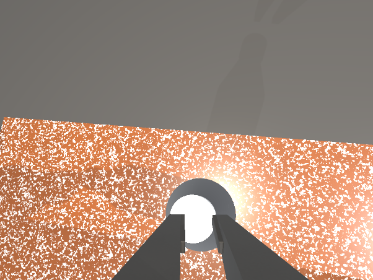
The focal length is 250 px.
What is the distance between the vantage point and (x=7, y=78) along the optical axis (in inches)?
16.91

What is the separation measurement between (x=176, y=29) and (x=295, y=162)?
26.5 cm

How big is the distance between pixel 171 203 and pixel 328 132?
241 mm

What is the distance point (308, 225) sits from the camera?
0.31 meters

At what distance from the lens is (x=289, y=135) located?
33.9 centimetres

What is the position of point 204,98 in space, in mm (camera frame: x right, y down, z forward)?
(25, -60, 369)

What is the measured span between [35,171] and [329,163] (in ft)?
1.36

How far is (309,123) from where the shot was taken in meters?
0.34

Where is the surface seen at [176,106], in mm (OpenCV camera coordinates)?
(-15, -50, 372)

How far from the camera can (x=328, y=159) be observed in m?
0.33

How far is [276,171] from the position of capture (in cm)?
33.1

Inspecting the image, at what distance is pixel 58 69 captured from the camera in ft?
1.37

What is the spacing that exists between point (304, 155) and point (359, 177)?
66 millimetres

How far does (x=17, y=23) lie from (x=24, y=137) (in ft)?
0.72

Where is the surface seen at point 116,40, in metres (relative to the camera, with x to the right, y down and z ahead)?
(-0.115, -0.163, 0.413)

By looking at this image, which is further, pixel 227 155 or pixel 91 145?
pixel 91 145

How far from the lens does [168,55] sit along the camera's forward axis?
1.290 ft

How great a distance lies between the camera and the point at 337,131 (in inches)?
13.06

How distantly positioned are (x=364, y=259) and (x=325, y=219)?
57mm
